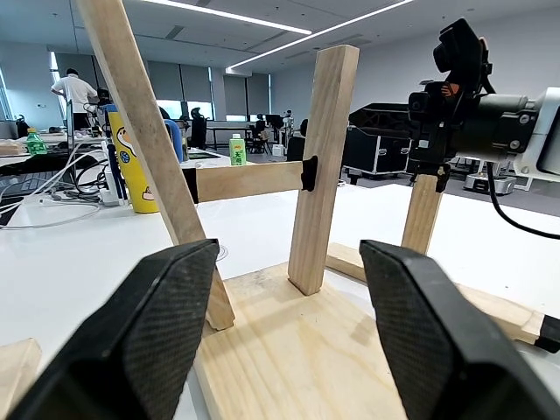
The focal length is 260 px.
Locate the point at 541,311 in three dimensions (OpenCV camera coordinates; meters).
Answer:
(0.261, 0.084, 0.268)

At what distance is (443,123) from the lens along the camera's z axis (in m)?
0.216

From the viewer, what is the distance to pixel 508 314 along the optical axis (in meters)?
0.239

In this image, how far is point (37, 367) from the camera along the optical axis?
19.9cm

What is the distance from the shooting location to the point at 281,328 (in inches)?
8.17

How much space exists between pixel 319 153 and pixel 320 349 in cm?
15.9

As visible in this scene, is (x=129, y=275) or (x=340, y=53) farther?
(x=340, y=53)

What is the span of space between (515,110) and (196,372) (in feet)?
1.011

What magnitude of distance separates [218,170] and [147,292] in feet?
0.479

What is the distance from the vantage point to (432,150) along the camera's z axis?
225mm

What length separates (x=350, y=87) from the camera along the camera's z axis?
0.732ft

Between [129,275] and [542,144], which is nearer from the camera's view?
[129,275]

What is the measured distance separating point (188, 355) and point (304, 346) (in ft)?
0.430

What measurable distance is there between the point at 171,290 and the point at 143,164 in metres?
0.128

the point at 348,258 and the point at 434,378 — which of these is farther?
the point at 348,258

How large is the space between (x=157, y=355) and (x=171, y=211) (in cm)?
12.5

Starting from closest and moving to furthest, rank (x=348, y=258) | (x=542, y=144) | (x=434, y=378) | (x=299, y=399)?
(x=434, y=378), (x=299, y=399), (x=542, y=144), (x=348, y=258)

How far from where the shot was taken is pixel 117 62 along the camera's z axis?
0.144m

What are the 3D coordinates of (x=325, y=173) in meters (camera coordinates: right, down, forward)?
(0.035, -0.048, 0.231)

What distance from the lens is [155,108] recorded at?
6.13 inches

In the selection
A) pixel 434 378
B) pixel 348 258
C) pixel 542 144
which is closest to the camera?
pixel 434 378

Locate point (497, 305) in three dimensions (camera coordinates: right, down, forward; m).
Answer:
(0.198, 0.072, 0.248)

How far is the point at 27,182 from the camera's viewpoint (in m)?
0.799
